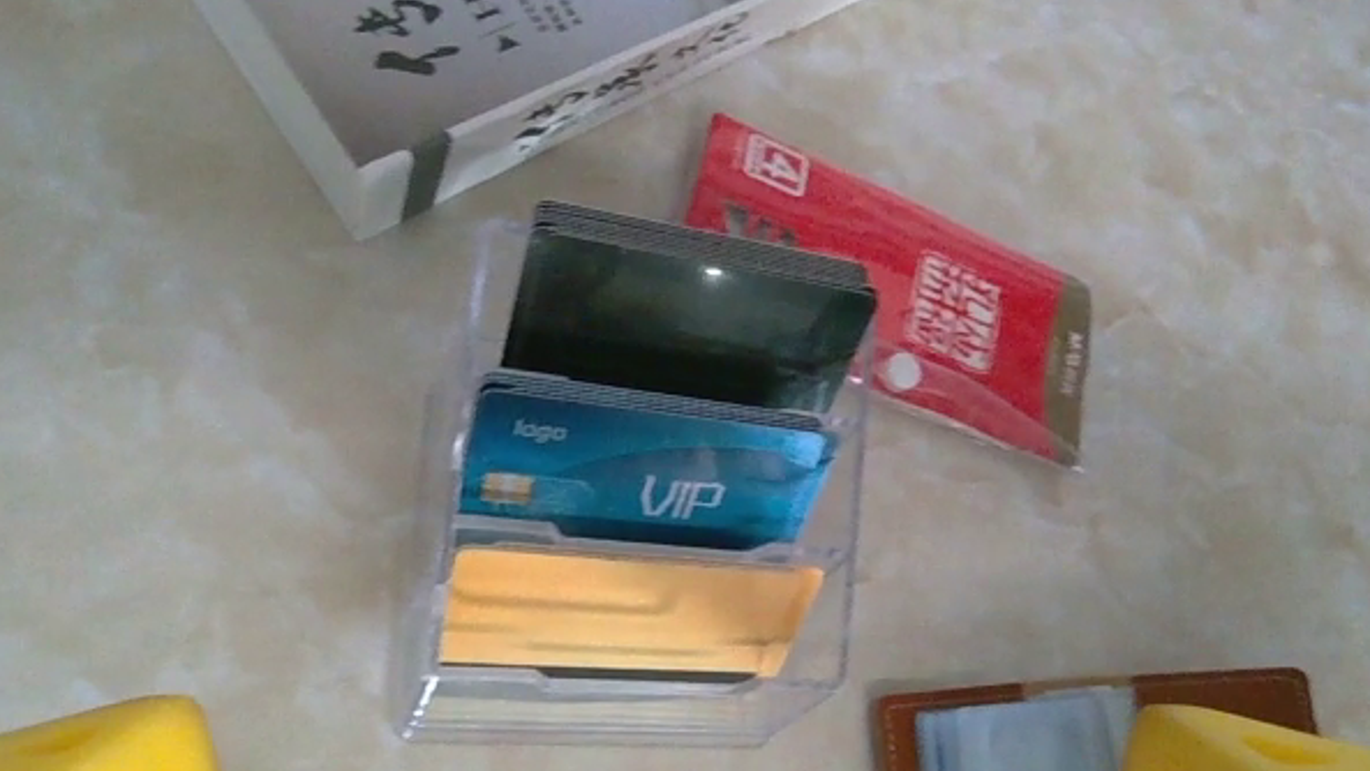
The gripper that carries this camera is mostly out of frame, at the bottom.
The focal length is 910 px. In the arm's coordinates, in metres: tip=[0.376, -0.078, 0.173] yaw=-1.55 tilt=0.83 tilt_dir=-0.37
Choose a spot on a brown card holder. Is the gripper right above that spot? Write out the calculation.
Brown card holder: at (1271, 695)
Going straight down, the gripper lands at: (445, 714)
Offset right in the image ≈ 0.299 m
Offset up in the image ≈ 0.004 m
Image right, in the arm's axes = (cos(yaw), sin(yaw)) = (cos(-1.55), sin(-1.55)) = (0.021, -1.000)
Image up, in the arm's axes = (-sin(yaw), cos(yaw)) = (1.000, 0.021)
Move = offset right × image right + offset up × image up = 0.299 × (0.021, -1.000) + 0.004 × (1.000, 0.021) = (0.010, -0.299) m
Target = tip + move = (0.376, -0.078) + (0.010, -0.299) = (0.386, -0.377) m
Distance to move = √(0.010² + (-0.299)²) = 0.299 m
Lined up (within 0.02 m)? 0.299 ≥ 0.02, so no
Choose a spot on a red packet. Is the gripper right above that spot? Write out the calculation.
Red packet: at (980, 326)
Going straight down, the gripper lands at: (445, 714)
Offset right in the image ≈ 0.177 m
Offset up in the image ≈ 0.128 m
Image right, in the arm's axes = (cos(yaw), sin(yaw)) = (cos(-1.55), sin(-1.55)) = (0.021, -1.000)
Image up, in the arm's axes = (-sin(yaw), cos(yaw)) = (1.000, 0.021)
Move = offset right × image right + offset up × image up = 0.177 × (0.021, -1.000) + 0.128 × (1.000, 0.021) = (0.132, -0.174) m
Target = tip + move = (0.376, -0.078) + (0.132, -0.174) = (0.508, -0.252) m
Distance to move = √(0.132² + (-0.174)²) = 0.218 m
Lined up (within 0.02 m)? 0.218 ≥ 0.02, so no
